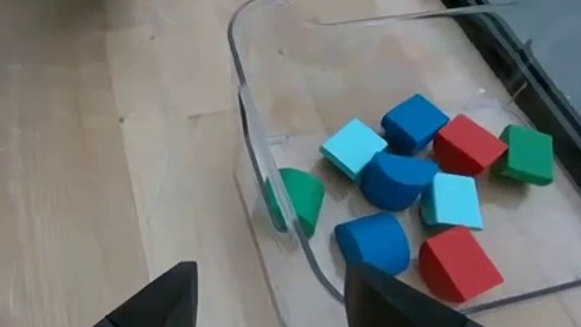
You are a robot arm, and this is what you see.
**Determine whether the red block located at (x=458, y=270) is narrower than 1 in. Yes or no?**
No

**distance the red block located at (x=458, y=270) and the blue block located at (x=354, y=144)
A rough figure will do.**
About 4 in

